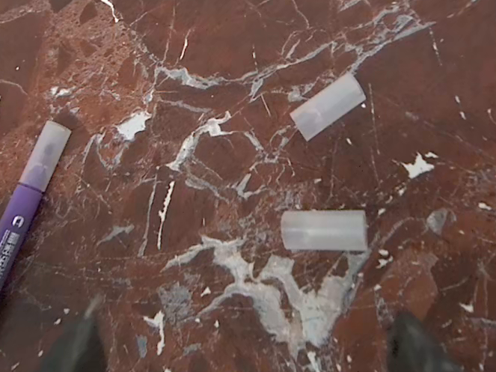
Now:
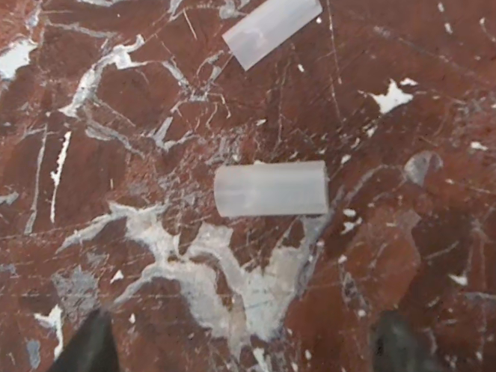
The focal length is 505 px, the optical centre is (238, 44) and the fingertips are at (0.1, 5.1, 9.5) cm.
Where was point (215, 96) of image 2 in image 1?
[283, 159]
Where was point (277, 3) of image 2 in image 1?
[332, 91]
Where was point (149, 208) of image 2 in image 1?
[231, 241]
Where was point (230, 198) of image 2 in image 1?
[293, 234]
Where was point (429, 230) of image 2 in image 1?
[444, 269]
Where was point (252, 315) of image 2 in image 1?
[307, 326]
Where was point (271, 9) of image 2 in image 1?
[327, 95]
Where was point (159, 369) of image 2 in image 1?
[236, 363]
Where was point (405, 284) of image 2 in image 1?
[425, 309]
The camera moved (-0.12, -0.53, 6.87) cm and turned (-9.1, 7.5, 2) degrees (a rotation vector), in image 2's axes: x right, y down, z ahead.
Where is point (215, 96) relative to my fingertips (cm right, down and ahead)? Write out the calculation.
Match in image 1: (283, 159)
Lens distortion: small, but non-square pixels can throw off triangulation
Depth ~ 18.9 cm
Right of the camera ~ -0.9 cm
Down from the camera ~ 1.8 cm
Offset = (right, down, depth) - fingertips = (-0.9, 1.8, 18.9) - (0.1, 5.1, 9.5) = (-1.0, -3.3, 9.4) cm
Between the fingers? no
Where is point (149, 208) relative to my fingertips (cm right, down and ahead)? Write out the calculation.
Match in image 1: (231, 241)
Lens distortion: small, but non-square pixels can throw off triangulation
Depth ~ 18.1 cm
Right of the camera ~ -3.2 cm
Down from the camera ~ 5.5 cm
Offset = (right, down, depth) - fingertips = (-3.2, 5.5, 18.1) - (0.1, 5.1, 9.5) = (-3.3, 0.4, 8.6) cm
Between the fingers? no
